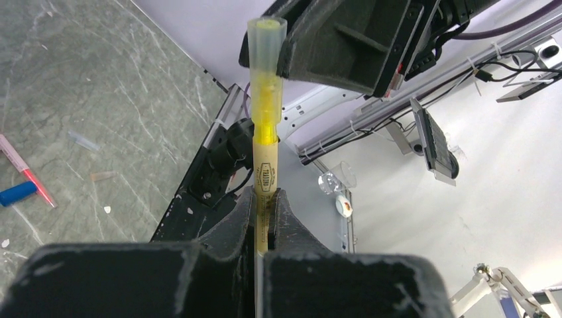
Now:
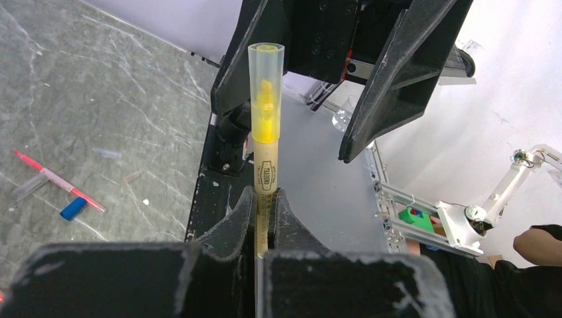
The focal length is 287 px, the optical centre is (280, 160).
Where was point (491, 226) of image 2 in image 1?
out of view
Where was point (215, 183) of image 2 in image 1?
[190, 210]
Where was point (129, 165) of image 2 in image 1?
[103, 162]
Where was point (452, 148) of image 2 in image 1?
[415, 238]
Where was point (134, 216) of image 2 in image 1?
[88, 223]
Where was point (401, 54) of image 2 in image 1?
moved
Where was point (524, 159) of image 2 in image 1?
[485, 271]
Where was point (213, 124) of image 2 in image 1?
[205, 146]
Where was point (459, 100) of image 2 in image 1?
[433, 196]
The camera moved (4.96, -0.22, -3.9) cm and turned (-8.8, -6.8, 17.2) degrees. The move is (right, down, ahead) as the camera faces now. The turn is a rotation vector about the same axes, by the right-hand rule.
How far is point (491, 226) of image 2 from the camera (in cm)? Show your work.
In image 1: out of view, so can't triangulate
Depth by eye ≈ 85.8 cm
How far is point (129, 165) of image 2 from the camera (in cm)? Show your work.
In image 1: (103, 162)
Lens distortion: small
Corrected for the turn = (103, 162) rotated by (8.8, 6.8, -17.2) degrees = (148, 164)
Disparity in x = 148 − 129 = 19 px
Pixels from centre = 148 − 280 = -132 px
Depth = (focal length × move right − pixels from centre × move ahead) / disparity = (287 × 4.96 − (-132) × (-3.9)) / 19 = (1423.52 − 514.8) / 19 = 908.72 / 19 = 47.8 cm
